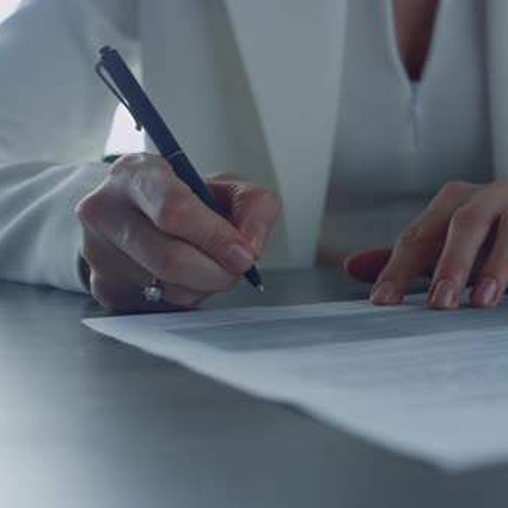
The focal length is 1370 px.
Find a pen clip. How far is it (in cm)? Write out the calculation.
Pixel: (115, 92)
Opposite edges: (97, 65), (140, 129)
Size in the image = sqrt((140 - 97)**2 + (129 - 65)**2) = 77 px
Real size ~ 3.6 cm
Distance = focal length * real size / size in the image = 1370 * 3.6 / 77 = 64.1 cm
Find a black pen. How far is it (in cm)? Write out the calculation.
Pixel: (156, 129)
Opposite edges: (101, 49), (260, 288)
Size in the image = sqrt((260 - 101)**2 + (288 - 49)**2) = 287 px
Real size ~ 13.3 cm
Distance = focal length * real size / size in the image = 1370 * 13.3 / 287 = 63.5 cm
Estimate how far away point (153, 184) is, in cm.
60.7
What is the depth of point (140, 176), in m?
0.61
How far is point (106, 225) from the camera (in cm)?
63.6
